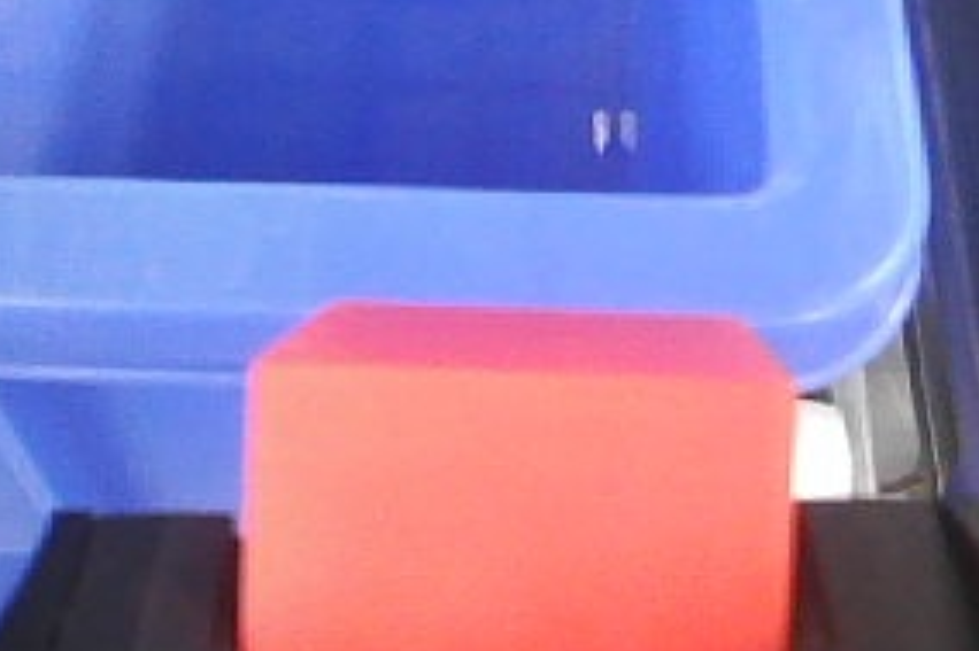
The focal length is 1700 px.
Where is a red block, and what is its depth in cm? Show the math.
Pixel: (522, 518)
Edges: (241, 598), (789, 620)
Apparent span = √((789 - 241)² + (620 - 598)²) = 548 px
Physical span ≈ 3.2 cm
Depth = focal length × physical span / apparent span = 1700 × 3.2 / 548 = 9.9 cm
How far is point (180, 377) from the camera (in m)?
0.187
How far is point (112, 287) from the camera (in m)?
0.178
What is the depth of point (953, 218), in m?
0.434
